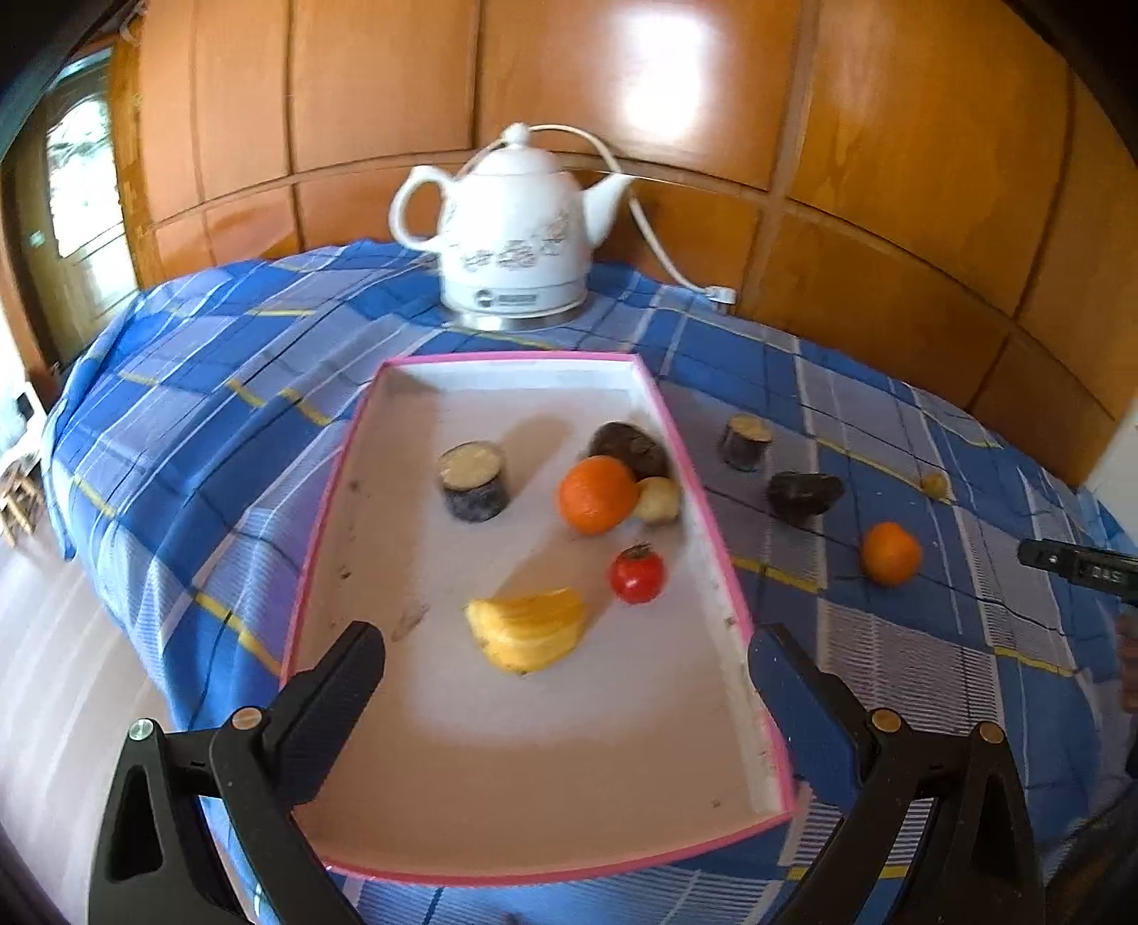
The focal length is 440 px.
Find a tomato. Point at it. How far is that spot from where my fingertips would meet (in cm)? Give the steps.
Where the fingertips would meet: pixel (565, 610), depth ≈ 13.1 cm
Tomato: pixel (637, 573), depth ≈ 18.9 cm
Forward = object depth − fingertip depth = 18.9 − 13.1 = 5.8 cm
Right of the fingertips ≈ 3.2 cm
Down from the fingertips ≈ -0.1 cm
Total distance = √(forward² + right² + down²) = √(5.8² + 3.2² + (-0.1)²) = 6.6 cm
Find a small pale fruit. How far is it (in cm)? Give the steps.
Pixel: (658, 499)
Edge pixels: (656, 477), (656, 525)
Size in pixels = 525 − 477 = 48 px
Real size ≈ 2.5 cm
Depth = focal length × real size ÷ size in pixels = 440 × 2.5 ÷ 48 = 22.9 cm
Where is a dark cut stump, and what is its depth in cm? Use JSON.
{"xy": [473, 482], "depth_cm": 21.3}
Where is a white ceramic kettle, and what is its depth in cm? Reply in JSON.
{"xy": [514, 228], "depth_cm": 32.0}
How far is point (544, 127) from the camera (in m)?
0.391
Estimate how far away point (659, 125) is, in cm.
35.9
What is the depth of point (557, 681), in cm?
17.5
